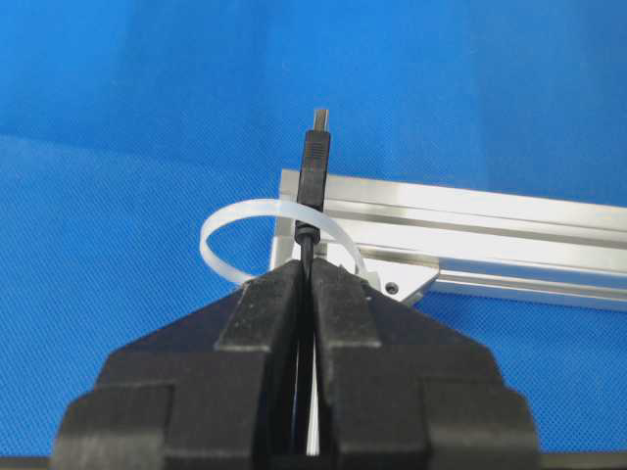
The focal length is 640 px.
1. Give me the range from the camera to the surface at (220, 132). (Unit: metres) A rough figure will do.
0.27 m
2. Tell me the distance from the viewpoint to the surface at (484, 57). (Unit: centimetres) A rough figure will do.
31 cm
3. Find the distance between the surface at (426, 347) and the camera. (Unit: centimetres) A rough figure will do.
9 cm
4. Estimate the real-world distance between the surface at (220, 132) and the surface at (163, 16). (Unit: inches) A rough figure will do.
3 in
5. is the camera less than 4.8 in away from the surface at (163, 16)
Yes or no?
no
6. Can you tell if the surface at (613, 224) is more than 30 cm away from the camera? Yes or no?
no
